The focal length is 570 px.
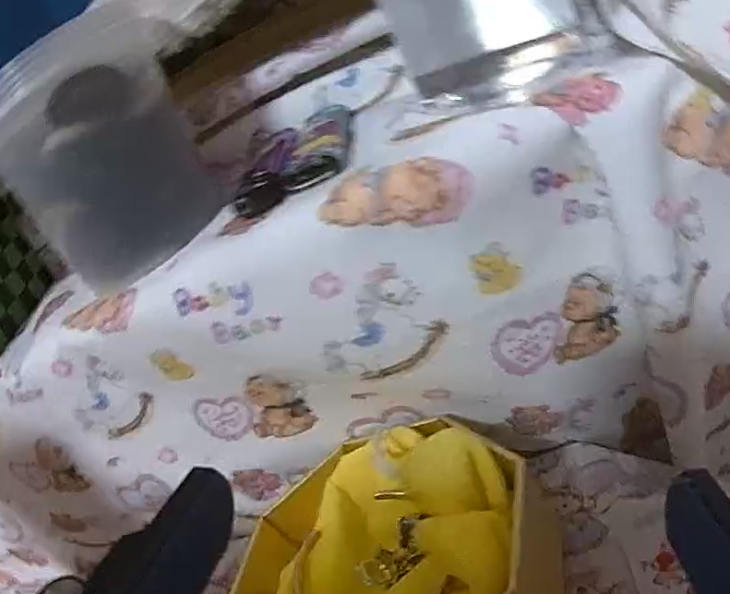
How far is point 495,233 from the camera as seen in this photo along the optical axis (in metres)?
0.181

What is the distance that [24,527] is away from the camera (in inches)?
11.16

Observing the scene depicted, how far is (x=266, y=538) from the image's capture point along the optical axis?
0.222 metres

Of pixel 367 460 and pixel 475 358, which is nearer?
pixel 475 358

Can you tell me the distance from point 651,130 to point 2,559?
45.3cm

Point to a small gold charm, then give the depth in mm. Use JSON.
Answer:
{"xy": [395, 563], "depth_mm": 203}

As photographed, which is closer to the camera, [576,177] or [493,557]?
[493,557]

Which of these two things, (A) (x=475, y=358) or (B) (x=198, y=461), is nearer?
(A) (x=475, y=358)

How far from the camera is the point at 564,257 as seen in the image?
0.621ft

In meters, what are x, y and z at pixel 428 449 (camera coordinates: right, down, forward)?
(0.021, 0.052, 0.187)

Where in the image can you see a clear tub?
(103, 135)

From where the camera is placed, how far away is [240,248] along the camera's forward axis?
19.4cm

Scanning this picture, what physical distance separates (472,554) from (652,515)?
0.084 m

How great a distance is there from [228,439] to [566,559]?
0.494ft

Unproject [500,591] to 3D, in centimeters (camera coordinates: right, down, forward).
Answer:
(3.7, 8.5, 14.4)

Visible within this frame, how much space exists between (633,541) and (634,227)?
0.117 m

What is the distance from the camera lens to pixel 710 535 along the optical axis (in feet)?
0.249

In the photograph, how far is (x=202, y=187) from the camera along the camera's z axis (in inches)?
9.18

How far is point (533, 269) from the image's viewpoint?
0.189m
